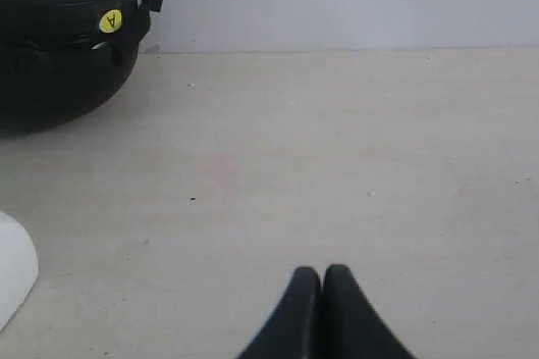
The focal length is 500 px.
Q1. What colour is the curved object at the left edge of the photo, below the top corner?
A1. The curved object at the left edge is white.

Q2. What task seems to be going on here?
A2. It isn't clear, as the gripper is over a mostly bare surface and isn't holding anything that can be seen.

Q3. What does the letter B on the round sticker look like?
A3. The letter is an A, not a B.

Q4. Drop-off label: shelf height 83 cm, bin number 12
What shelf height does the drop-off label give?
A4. The label gives a shelf height of 83 cm.

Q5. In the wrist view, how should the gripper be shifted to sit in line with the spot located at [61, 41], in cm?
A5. Left by 21.4cm, up by 2.4cm

